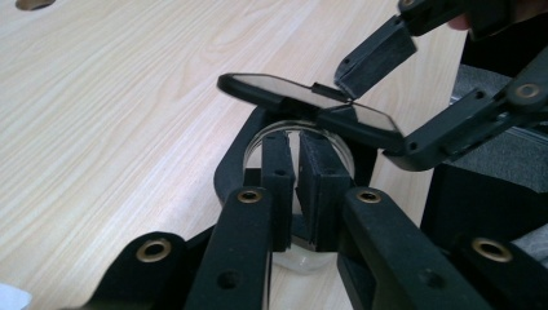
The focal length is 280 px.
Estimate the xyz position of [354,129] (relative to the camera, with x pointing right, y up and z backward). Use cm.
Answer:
(3.7, 1.1, -12.7)

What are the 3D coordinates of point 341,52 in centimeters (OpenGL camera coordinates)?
(8.0, 11.8, -32.3)

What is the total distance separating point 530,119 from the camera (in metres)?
0.100

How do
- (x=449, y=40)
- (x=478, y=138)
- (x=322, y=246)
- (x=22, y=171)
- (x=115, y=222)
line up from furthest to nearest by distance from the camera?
1. (x=449, y=40)
2. (x=22, y=171)
3. (x=115, y=222)
4. (x=478, y=138)
5. (x=322, y=246)

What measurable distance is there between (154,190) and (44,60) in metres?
0.218

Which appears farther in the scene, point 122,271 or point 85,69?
point 85,69

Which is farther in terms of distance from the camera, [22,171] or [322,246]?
[22,171]

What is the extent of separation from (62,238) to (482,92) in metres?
0.263

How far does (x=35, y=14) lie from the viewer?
0.346 metres

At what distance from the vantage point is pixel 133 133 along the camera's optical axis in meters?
0.251

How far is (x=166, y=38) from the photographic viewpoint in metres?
0.328

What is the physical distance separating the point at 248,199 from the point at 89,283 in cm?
17.5

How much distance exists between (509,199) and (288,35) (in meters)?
0.304

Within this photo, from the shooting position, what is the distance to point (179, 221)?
0.684 ft

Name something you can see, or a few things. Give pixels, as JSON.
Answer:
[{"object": "lid", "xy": [272, 88]}, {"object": "small jar", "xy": [336, 150]}]

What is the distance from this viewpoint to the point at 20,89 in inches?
10.89

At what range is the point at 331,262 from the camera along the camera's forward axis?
0.195 metres

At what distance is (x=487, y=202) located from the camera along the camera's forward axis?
0.961 ft
